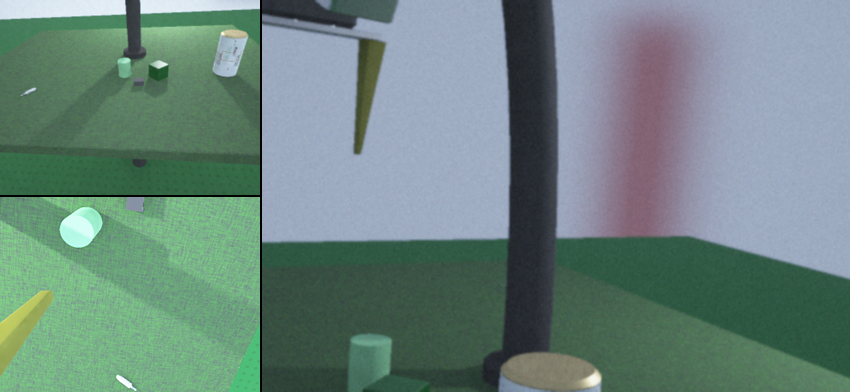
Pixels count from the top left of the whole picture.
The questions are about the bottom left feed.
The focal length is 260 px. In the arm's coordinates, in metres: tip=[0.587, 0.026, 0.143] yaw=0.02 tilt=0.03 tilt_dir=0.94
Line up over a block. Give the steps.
Block: pixel (136, 198)
Where the gripper would land: (158, 208)
Error right in the image ≈ -0.029 m
Error up in the image ≈ 0.015 m
Image right, in the arm's axes = (cos(yaw), sin(yaw)) = (cos(0.02), sin(0.02)) = (1.000, 0.020)
Image up, in the arm's axes = (-sin(yaw), cos(yaw)) = (-0.020, 1.000)
Move = error right × image right + error up × image up = -0.029 × (1.000, 0.020) + 0.015 × (-0.020, 1.000) = (-0.029, 0.014) m
New position = tip + move = (0.587, 0.026) + (-0.029, 0.014) = (0.558, 0.040) m
Distance to move = √((-0.029)² + 0.014²) = 0.032 m
Lined up before moving (within 0.02 m)? 0.032 ≥ 0.02, so no
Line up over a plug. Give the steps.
Plug: pixel (125, 382)
Where the gripper would land: (158, 208)
Error right in the image ≈ -0.047 m
Error up in the image ≈ -0.303 m
Image right, in the arm's axes = (cos(yaw), sin(yaw)) = (cos(0.02), sin(0.02)) = (1.000, 0.020)
Image up, in the arm's axes = (-sin(yaw), cos(yaw)) = (-0.020, 1.000)
Move = error right × image right + error up × image up = -0.047 × (1.000, 0.020) + (-0.303) × (-0.020, 1.000) = (-0.041, -0.304) m
New position = tip + move = (0.587, 0.026) + (-0.041, -0.304) = (0.546, -0.278) m
Distance to move = √((-0.041)² + (-0.304)²) = 0.307 m
Lined up before moving (within 0.02 m)? 0.307 ≥ 0.02, so no
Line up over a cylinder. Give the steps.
Cylinder: pixel (81, 227)
Where the gripper would land: (158, 208)
Error right in the image ≈ -0.089 m
Error up in the image ≈ -0.016 m
Image right, in the arm's axes = (cos(yaw), sin(yaw)) = (cos(0.02), sin(0.02)) = (1.000, 0.020)
Image up, in the arm's axes = (-sin(yaw), cos(yaw)) = (-0.020, 1.000)
Move = error right × image right + error up × image up = -0.089 × (1.000, 0.020) + (-0.016) × (-0.020, 1.000) = (-0.089, -0.018) m
New position = tip + move = (0.587, 0.026) + (-0.089, -0.018) = (0.498, 0.008) m
Distance to move = √((-0.089)² + (-0.018)²) = 0.091 m
Lined up before moving (within 0.02 m)? 0.091 ≥ 0.02, so no
